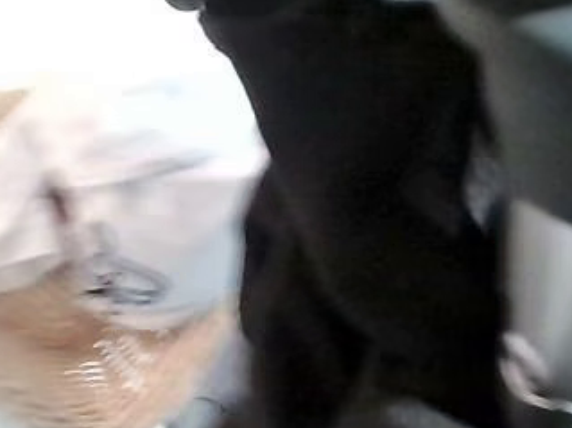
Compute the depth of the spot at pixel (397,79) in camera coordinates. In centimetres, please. 8.4 centimetres.
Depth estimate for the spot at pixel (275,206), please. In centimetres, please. 10.1 centimetres.
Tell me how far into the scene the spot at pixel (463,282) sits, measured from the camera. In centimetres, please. 8.4 centimetres.
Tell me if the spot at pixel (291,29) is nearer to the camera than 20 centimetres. Yep.
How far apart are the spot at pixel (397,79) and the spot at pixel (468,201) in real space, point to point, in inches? 0.8 inches.
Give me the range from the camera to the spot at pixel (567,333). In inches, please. 3.0 inches.
